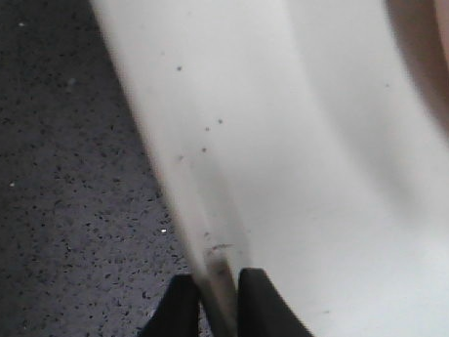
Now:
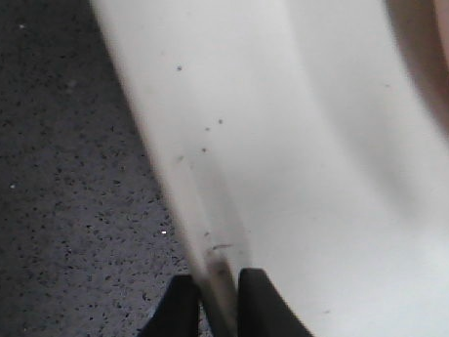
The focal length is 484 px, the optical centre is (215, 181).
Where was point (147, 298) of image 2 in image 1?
[147, 296]
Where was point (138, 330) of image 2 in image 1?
[138, 329]
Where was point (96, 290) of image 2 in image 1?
[95, 288]
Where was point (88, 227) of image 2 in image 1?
[87, 225]
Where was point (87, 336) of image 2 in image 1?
[87, 334]
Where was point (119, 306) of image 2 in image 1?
[119, 304]
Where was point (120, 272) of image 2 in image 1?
[120, 270]
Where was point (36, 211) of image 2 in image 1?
[36, 209]
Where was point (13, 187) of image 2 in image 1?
[12, 185]
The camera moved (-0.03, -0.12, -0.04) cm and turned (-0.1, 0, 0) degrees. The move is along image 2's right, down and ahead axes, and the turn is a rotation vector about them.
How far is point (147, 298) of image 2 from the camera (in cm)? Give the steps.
In image 1: (147, 296)
Lens distortion: small
With the camera's turn undone = (147, 296) rotated by (0.1, 0, 0) degrees = (147, 295)
Disparity in y = 295 − 298 = -3 px, too small to triangulate
Estimated depth ≈ 25.1 cm
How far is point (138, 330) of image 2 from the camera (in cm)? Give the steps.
In image 1: (138, 329)
Lens distortion: small
With the camera's turn undone = (138, 329) rotated by (0.1, 0, 0) degrees = (138, 328)
Disparity in y = 328 − 330 = -2 px, too small to triangulate
Estimated depth ≈ 24.9 cm
